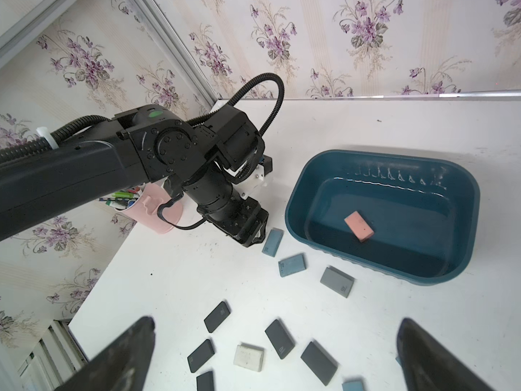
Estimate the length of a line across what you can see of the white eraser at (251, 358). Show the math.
True size ≈ 4.5 cm
Endpoints: (235, 354), (262, 361)
Size in the image = √((262 - 235)² + (361 - 354)²) = 28 px
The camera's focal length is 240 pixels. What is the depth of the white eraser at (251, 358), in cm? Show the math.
Distance from the camera = focal length × true size / size in the image = 240 × 4.5 / 28 = 38.6 cm
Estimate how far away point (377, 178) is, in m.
0.413
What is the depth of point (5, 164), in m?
0.202
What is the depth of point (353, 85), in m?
0.567
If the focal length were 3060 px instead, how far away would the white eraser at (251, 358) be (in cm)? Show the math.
Distance from the camera = focal length × true size / size in the image = 3060 × 4.5 / 28 = 491.8 cm
